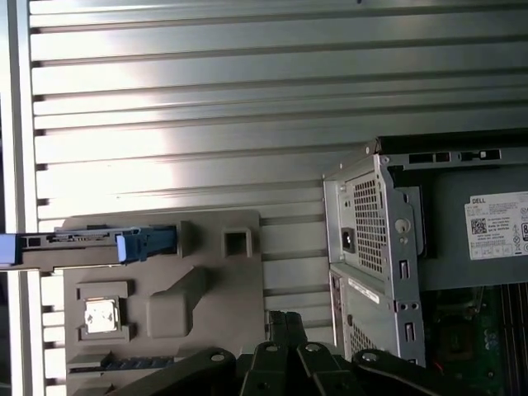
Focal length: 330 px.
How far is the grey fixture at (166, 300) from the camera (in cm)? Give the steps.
Physical span ≈ 21.7 cm
Endpoints: (64, 305), (262, 297)
Apparent span = √((262 − 64)² + (305 − 297)²) = 198 px
Depth = focal length × physical span ÷ apparent span = 330 × 21.7 ÷ 198 = 36.2 cm
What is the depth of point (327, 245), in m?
0.369
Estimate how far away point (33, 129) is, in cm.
36.9
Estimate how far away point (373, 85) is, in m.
0.382
